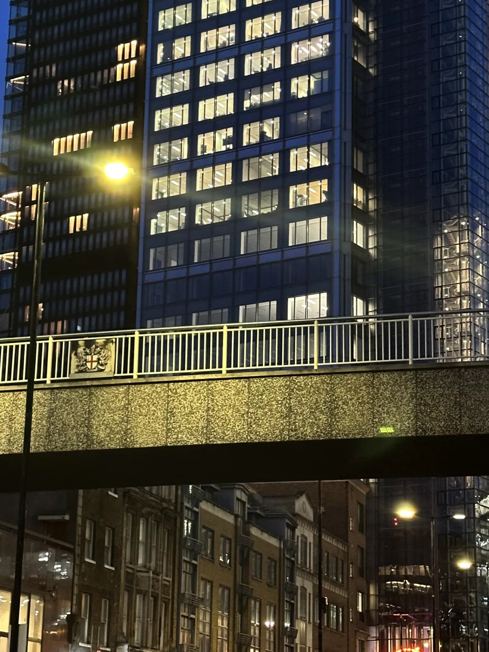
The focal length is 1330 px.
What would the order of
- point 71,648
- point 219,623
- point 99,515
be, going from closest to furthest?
point 71,648
point 99,515
point 219,623

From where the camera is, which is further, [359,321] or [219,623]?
[219,623]

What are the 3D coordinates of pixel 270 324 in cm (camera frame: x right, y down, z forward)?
(56, -3, 2833)

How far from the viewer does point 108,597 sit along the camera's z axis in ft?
186

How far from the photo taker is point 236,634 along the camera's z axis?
2878 inches

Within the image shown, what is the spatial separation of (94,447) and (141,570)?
106 ft

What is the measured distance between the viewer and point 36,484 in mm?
32319

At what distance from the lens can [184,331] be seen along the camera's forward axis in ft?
97.6

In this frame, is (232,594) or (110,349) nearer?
(110,349)

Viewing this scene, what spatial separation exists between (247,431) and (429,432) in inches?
150

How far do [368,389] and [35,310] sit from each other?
22.7 ft

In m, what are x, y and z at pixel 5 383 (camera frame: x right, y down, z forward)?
(-5.28, 1.27, 29.49)

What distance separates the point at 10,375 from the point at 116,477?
3.62 m

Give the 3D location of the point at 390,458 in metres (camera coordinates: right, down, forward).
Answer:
(3.15, 2.87, 28.87)

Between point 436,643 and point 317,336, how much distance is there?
41169 millimetres

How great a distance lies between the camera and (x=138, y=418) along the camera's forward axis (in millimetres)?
28461

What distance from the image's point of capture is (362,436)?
2726 centimetres

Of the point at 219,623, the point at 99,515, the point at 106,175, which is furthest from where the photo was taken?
the point at 219,623

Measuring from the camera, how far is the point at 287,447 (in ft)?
92.5

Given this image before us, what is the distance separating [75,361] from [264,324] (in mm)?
4329

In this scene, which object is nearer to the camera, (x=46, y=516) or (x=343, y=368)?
(x=343, y=368)

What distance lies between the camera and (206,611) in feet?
226

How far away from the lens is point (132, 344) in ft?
123
